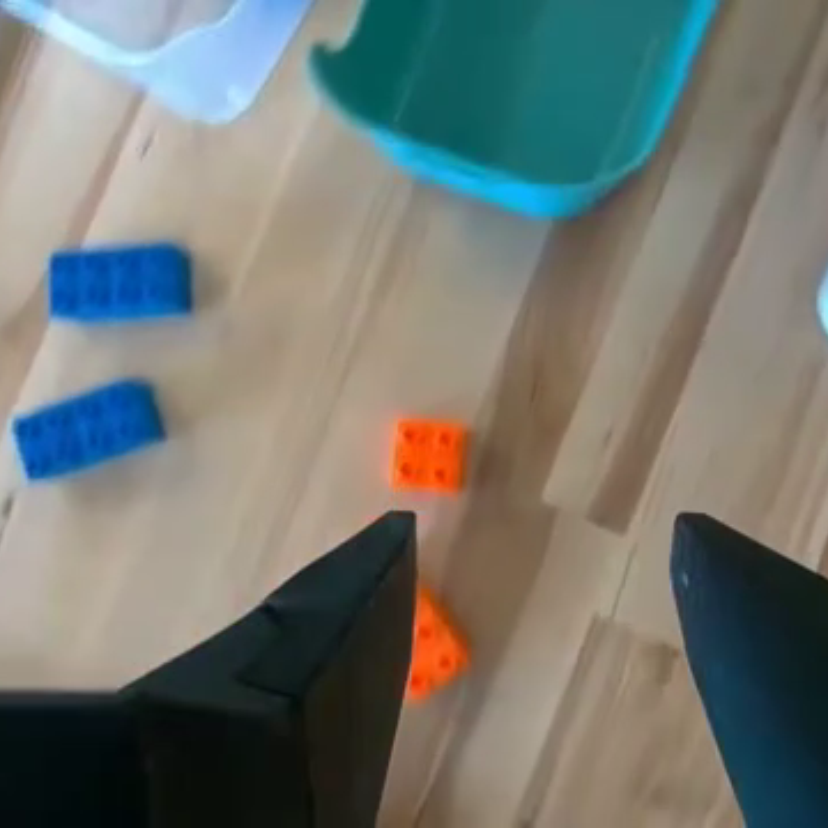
- jaw tip to the blue brick at (79, 433) distance: 32.0 cm
- L/R offset from the jaws to the orange-red block at (426, 438): left by 4.0 cm
- the teal bin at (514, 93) forward offset from the fingertips along the gripper's axis: 30.0 cm
